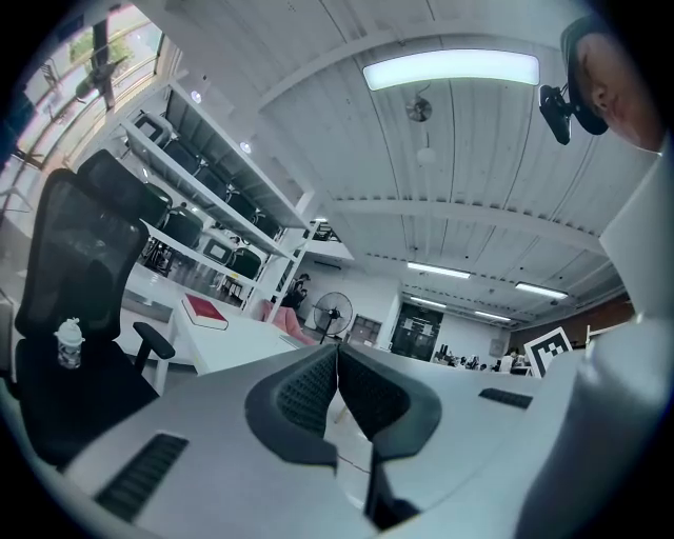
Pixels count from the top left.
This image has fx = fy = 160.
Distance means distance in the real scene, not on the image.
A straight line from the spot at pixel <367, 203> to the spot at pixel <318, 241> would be 3.31 metres long.
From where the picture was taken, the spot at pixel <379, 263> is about 4.82 metres away.
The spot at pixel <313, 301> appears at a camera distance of 5.58 metres.
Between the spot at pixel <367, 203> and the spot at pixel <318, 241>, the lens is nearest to the spot at pixel <367, 203>.
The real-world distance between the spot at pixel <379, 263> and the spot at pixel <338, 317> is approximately 2.54 metres.
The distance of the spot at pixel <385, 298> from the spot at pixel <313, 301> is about 2.52 metres.
